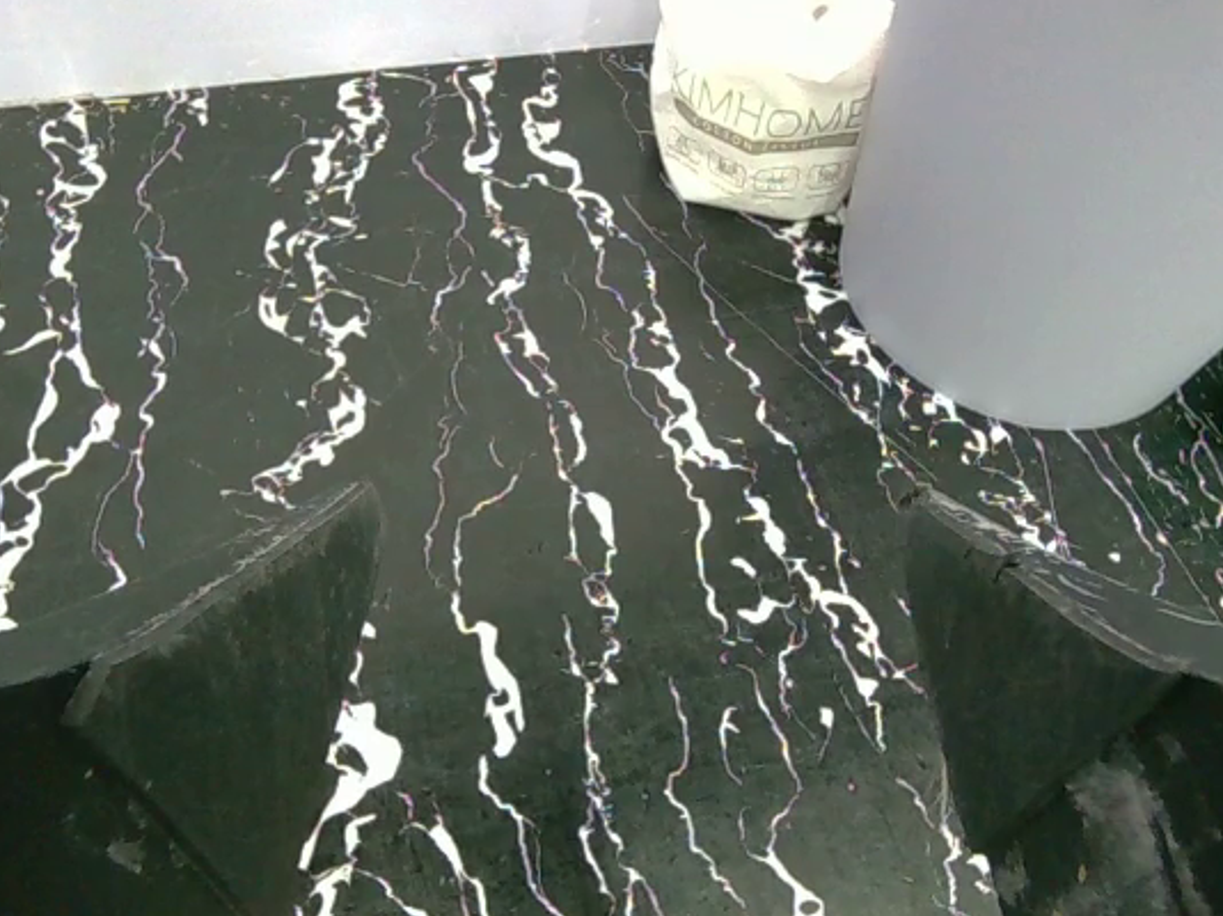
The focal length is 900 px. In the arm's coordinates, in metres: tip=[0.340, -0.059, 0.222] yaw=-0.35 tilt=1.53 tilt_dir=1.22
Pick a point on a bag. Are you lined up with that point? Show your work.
Bag: pixel (770, 40)
Going straight down, the gripper lands at: (600, 817)
Offset right in the picture ≈ 0.065 m
Offset up in the picture ≈ 0.325 m
Picture right, in the arm's axes = (cos(yaw), sin(yaw)) = (cos(-0.35), sin(-0.35)) = (0.939, -0.343)
Picture up, in the arm's axes = (-sin(yaw), cos(yaw)) = (0.343, 0.939)
Move = offset right · picture right + offset up · picture up = 0.065 · (0.939, -0.343) + 0.325 · (0.343, 0.939) = (0.173, 0.283) m
Goal = tip + move = (0.340, -0.059) + (0.173, 0.283) = (0.513, 0.224) m
Distance to move = √(0.173² + 0.283²) = 0.332 m
Lined up (within 0.02 m)? 0.332 ≥ 0.02, so no
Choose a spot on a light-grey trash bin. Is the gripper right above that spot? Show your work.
Light-grey trash bin: pixel (1123, 127)
Going straight down, the gripper lands at: (600, 817)
Offset right in the picture ≈ 0.164 m
Offset up in the picture ≈ 0.180 m
Picture right, in the arm's axes = (cos(yaw), sin(yaw)) = (cos(-0.35), sin(-0.35)) = (0.939, -0.343)
Picture up, in the arm's axes = (-sin(yaw), cos(yaw)) = (0.343, 0.939)
Move = offset right · picture right + offset up · picture up = 0.164 · (0.939, -0.343) + 0.180 · (0.343, 0.939) = (0.216, 0.113) m
Goal = tip + move = (0.340, -0.059) + (0.216, 0.113) = (0.556, 0.054) m
Distance to move = √(0.216² + 0.113²) = 0.244 m
Lined up (within 0.02 m)? 0.244 ≥ 0.02, so no
